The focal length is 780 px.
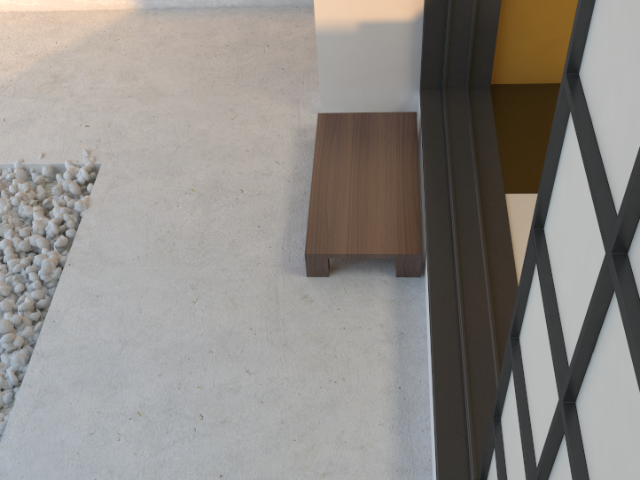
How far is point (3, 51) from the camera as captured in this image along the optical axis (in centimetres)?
345

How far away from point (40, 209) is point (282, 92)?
102 cm

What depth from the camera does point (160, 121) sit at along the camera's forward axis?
119 inches

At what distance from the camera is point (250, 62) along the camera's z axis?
3.29 meters

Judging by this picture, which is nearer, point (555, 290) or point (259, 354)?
point (555, 290)

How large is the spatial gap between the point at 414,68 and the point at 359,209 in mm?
654

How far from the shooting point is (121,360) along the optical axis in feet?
7.29

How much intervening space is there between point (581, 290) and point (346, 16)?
6.43ft

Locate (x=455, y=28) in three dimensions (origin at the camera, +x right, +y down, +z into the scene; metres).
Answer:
(0.45, -0.69, 2.66)

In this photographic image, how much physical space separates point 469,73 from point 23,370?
175cm

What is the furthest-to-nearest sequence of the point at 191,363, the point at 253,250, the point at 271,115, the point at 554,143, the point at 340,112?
the point at 271,115
the point at 340,112
the point at 253,250
the point at 191,363
the point at 554,143

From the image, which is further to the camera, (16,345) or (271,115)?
(271,115)

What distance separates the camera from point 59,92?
321 centimetres

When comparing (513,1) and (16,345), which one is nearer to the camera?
(16,345)

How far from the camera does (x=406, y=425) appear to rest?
2016 millimetres

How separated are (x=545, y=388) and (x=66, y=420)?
1429 millimetres

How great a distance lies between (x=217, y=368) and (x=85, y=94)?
1.52m

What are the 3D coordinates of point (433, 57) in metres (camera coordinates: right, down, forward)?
(0.39, -0.62, 2.75)

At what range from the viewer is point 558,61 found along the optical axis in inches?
109

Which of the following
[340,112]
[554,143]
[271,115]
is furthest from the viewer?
[271,115]

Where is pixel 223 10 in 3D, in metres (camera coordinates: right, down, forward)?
(-0.43, -1.01, 3.60)

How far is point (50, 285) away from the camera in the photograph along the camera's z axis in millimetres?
2487

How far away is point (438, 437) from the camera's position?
1.83 m
